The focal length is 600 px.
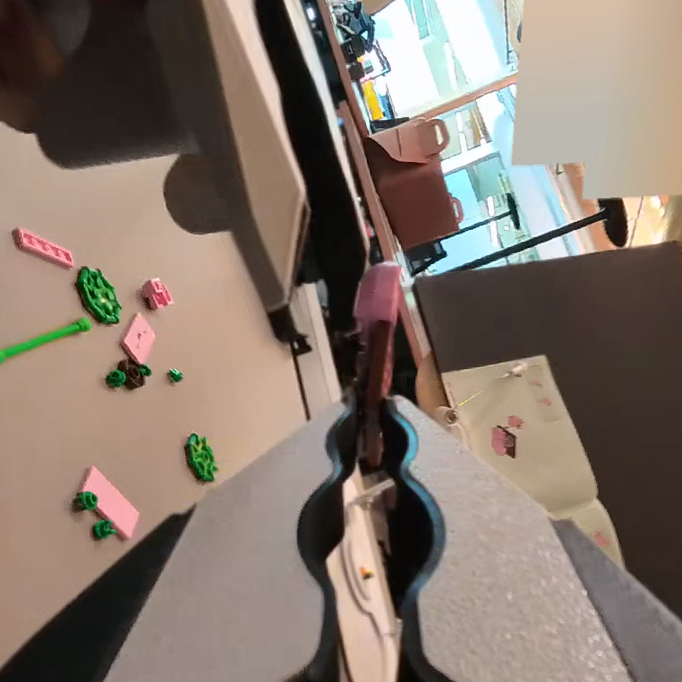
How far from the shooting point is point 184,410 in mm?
356

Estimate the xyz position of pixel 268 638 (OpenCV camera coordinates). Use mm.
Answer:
(-9, 38, 69)

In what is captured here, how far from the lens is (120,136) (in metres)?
0.15

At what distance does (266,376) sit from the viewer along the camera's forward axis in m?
0.52

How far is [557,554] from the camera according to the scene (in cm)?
8.2

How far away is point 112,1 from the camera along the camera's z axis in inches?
6.10

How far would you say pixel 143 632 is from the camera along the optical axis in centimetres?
7.1

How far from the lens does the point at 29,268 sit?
275 mm

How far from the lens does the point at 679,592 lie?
445mm

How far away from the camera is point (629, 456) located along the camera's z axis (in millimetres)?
495

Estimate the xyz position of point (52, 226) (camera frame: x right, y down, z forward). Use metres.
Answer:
(-0.135, -0.048, 0.306)
